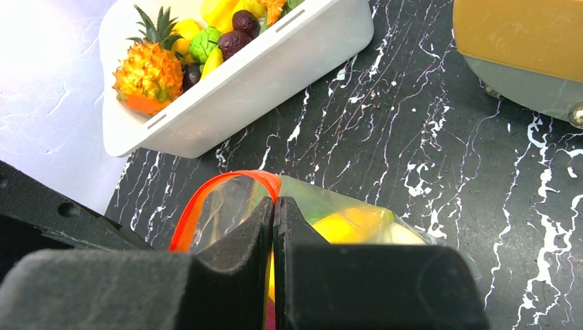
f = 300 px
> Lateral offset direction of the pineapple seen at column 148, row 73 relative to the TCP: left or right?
left
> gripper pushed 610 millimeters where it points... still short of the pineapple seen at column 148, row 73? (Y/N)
N
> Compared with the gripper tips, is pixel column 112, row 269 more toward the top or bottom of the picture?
bottom
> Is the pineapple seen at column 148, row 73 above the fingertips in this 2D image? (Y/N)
Y
